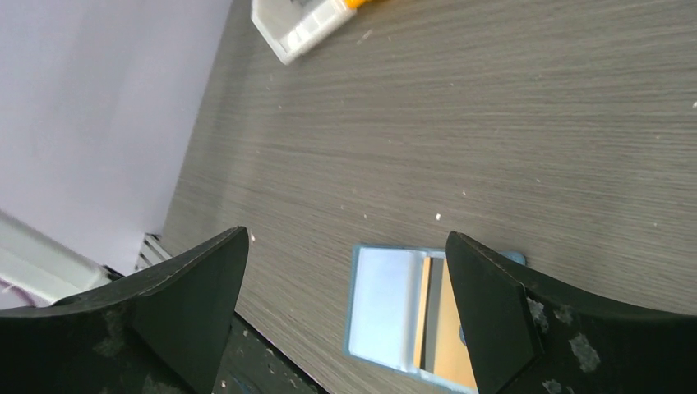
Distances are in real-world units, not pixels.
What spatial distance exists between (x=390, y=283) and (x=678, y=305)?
0.184 m

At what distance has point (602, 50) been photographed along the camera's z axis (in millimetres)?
242

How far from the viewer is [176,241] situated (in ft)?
2.123

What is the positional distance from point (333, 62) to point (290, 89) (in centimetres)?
8.4

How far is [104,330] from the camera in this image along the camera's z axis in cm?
6.5

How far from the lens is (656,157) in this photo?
210 millimetres

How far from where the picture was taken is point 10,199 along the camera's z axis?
58.7 cm

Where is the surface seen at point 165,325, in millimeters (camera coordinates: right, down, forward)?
(-45, 31, 86)

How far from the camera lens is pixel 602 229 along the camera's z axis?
221 millimetres

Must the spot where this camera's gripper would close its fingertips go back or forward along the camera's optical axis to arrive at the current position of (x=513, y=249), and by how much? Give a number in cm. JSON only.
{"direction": "forward", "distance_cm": 10.5}

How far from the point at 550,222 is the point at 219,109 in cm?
57.8

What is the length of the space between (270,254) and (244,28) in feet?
1.445

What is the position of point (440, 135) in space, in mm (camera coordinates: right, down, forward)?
(80, -56, 315)

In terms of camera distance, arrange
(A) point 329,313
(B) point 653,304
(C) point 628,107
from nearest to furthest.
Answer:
1. (B) point 653,304
2. (C) point 628,107
3. (A) point 329,313

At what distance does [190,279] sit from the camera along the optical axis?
99 mm

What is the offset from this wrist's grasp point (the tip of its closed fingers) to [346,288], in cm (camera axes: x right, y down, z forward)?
(-0.1, 7.2, 20.2)

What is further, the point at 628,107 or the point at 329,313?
the point at 329,313

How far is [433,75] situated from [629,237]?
0.680ft

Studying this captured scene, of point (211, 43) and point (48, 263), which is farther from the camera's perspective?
point (211, 43)

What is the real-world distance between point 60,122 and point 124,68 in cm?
14.5

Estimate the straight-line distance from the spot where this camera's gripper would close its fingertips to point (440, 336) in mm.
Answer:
159

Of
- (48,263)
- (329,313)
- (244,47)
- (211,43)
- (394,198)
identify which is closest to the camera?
(394,198)

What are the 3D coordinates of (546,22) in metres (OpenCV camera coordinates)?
(0.152, -0.136, 0.272)

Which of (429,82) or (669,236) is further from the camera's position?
(429,82)

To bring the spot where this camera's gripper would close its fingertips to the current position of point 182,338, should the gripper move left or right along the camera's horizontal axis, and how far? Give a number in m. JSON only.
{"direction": "left", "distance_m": 0.042}

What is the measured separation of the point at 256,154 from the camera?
521 millimetres

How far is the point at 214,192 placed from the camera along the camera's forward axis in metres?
0.584
